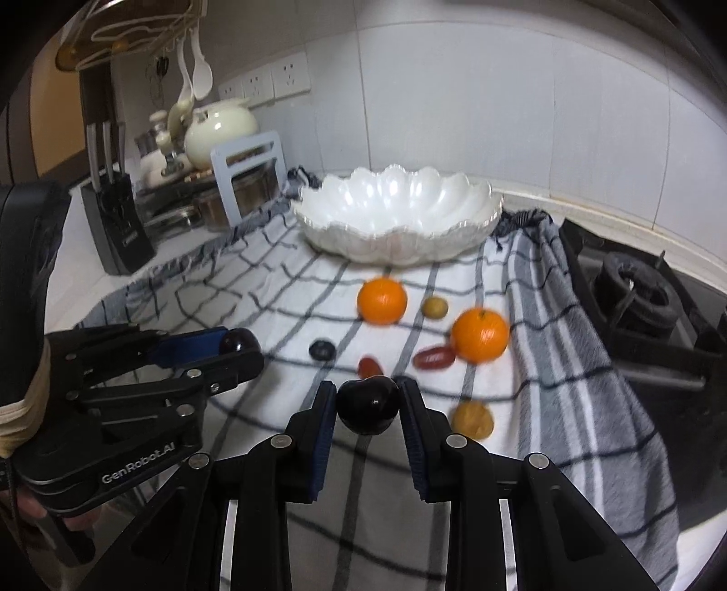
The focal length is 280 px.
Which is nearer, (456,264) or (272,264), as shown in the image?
(456,264)

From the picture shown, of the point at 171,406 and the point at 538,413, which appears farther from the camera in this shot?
the point at 538,413

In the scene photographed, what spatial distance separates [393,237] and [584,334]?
0.614 ft

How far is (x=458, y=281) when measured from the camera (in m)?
0.30

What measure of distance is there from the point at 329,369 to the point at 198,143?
486 mm

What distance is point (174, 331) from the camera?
27.4 centimetres

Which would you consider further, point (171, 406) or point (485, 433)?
point (485, 433)

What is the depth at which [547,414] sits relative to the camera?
0.511 feet

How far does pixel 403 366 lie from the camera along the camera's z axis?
21.6 centimetres

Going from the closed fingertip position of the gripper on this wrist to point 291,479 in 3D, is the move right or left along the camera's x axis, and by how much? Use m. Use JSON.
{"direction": "left", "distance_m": 0.021}

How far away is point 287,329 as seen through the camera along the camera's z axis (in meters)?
0.26

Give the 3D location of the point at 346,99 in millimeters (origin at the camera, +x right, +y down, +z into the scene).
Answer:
(-39, -397, 411)

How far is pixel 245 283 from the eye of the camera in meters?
0.33

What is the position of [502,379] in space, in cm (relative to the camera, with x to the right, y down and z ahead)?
(10.4, 5.1, 19.4)

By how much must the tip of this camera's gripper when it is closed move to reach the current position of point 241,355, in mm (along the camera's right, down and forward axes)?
(-70, -13, 11)

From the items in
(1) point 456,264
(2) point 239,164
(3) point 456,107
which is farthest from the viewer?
(2) point 239,164

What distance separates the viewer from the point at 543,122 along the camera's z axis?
1.032 feet

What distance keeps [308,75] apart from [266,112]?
135mm

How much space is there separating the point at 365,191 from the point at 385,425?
1.364 feet

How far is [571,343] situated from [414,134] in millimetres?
427

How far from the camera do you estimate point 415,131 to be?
1.366ft

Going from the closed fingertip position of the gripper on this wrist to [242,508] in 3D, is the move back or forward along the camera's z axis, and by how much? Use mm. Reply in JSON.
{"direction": "back", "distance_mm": 82}

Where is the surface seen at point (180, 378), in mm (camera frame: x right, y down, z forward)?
(-82, 29, 100)

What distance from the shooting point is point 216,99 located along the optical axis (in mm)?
460

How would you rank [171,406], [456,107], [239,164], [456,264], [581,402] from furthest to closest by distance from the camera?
1. [239,164]
2. [456,107]
3. [456,264]
4. [581,402]
5. [171,406]

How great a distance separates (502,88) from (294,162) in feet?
1.46

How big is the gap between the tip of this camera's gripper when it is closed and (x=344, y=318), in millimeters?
141
